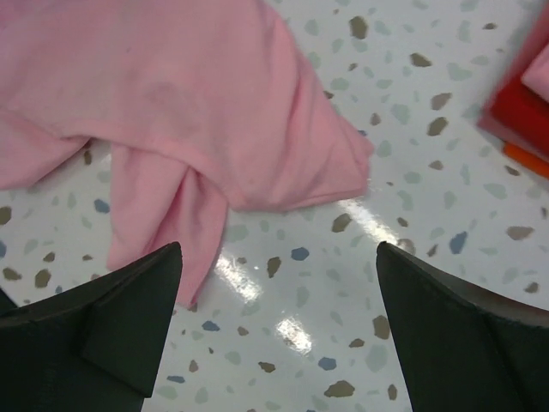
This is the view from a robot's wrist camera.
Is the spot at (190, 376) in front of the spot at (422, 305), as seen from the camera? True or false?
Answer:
False
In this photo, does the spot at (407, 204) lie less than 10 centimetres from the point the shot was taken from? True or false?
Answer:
False
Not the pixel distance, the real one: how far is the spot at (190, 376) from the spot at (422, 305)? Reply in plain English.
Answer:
Around 26.4 centimetres, point to point.
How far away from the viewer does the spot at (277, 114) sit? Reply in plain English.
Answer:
27.4 centimetres.
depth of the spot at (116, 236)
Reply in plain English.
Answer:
28.1 centimetres or so.
